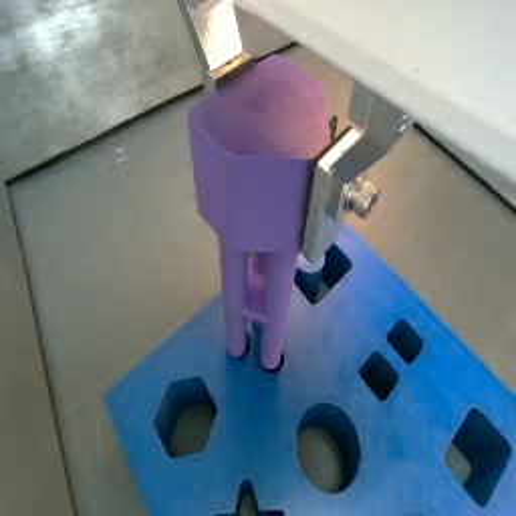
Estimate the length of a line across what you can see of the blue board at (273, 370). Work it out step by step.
True size: about 26.2 cm
Opposite edges: (132, 370), (488, 370)
Size in the image = 488 - 132 = 356 px
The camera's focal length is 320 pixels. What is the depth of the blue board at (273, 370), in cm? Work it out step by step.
Distance from the camera = focal length * true size / size in the image = 320 * 26.2 / 356 = 23.6 cm
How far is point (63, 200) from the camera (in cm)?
37.8
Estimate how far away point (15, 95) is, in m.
0.38
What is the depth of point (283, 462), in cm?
20.4
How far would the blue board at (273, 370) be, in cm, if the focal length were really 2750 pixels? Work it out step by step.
Distance from the camera = focal length * true size / size in the image = 2750 * 26.2 / 356 = 202.4 cm
